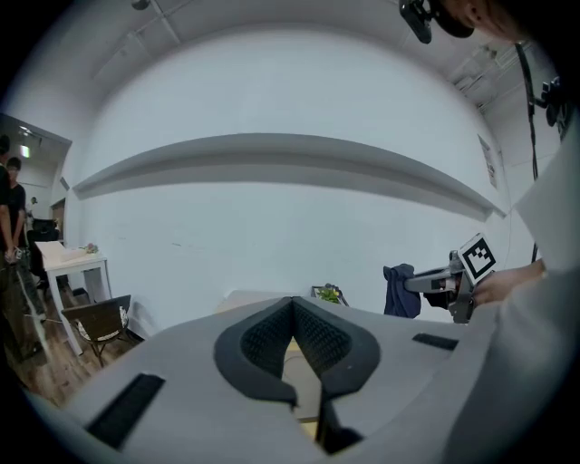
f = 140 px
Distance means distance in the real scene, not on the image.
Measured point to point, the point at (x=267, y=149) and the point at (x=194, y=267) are 694 millimeters apart.
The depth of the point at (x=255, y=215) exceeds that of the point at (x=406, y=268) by 377 millimeters.
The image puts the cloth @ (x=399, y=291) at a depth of 237 millimeters.
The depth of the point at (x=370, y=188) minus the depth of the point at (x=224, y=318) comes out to 544 millimeters.
